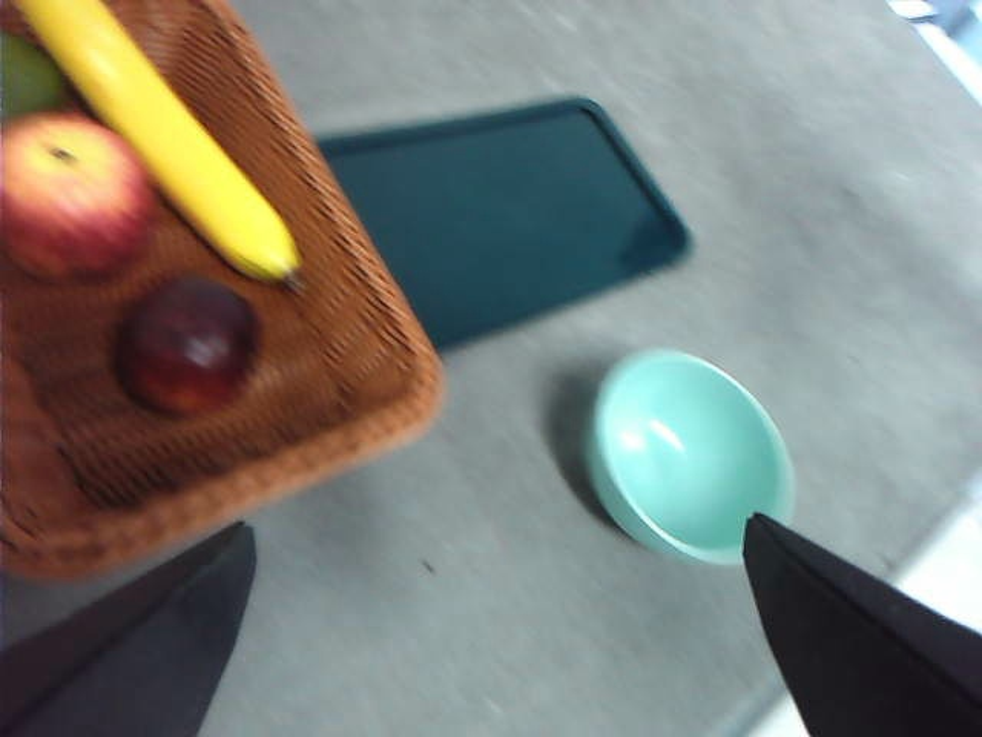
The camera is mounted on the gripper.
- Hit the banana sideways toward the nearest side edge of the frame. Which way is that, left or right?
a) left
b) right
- a
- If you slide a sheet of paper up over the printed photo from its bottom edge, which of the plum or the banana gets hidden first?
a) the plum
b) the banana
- a
